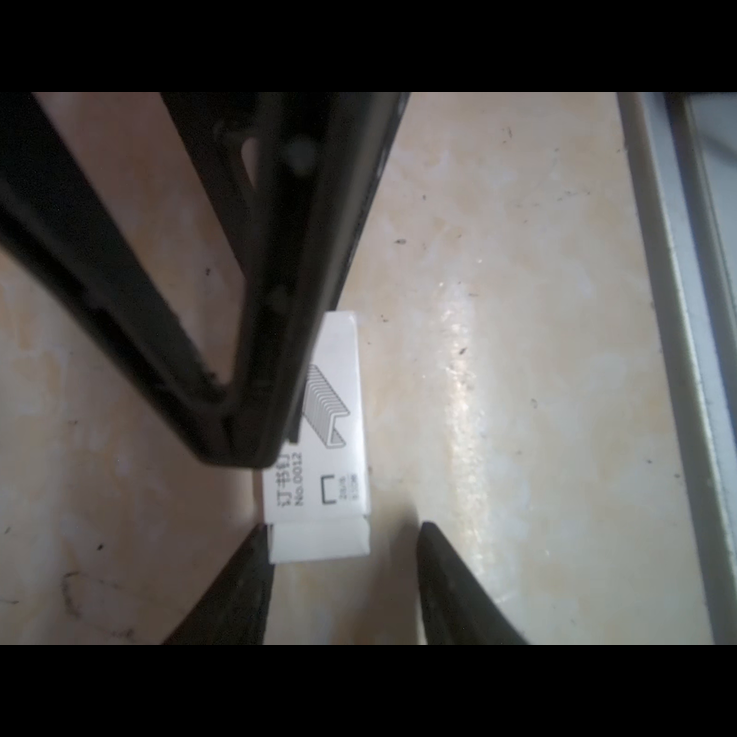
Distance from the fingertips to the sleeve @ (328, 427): 3.5 centimeters.
